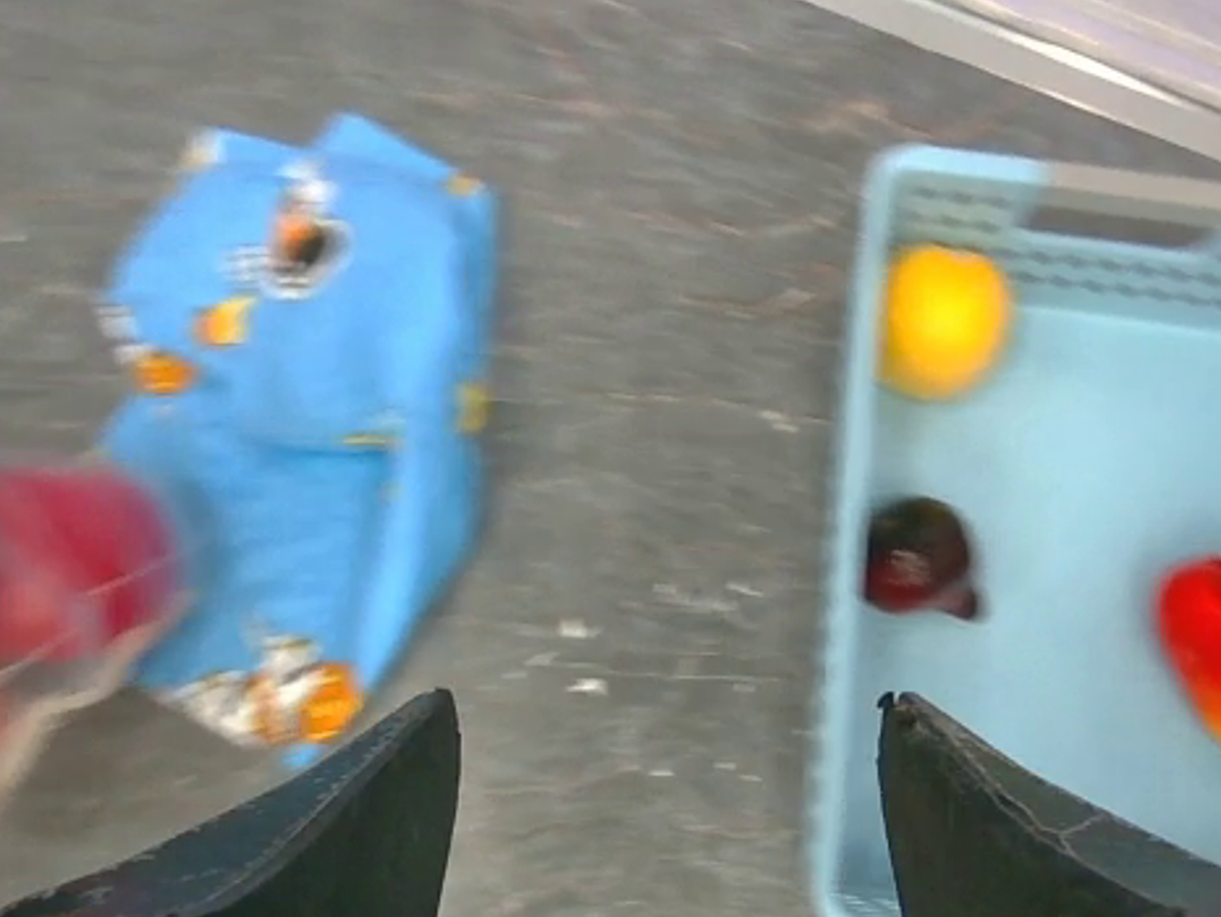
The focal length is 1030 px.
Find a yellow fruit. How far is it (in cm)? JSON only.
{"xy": [944, 297], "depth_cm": 40.4}
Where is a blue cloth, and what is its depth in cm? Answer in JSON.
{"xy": [315, 454], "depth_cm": 42.8}
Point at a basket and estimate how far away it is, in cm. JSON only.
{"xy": [1198, 391], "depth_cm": 46.1}
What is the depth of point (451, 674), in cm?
42.2
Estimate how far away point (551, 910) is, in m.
0.404
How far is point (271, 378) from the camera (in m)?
0.413
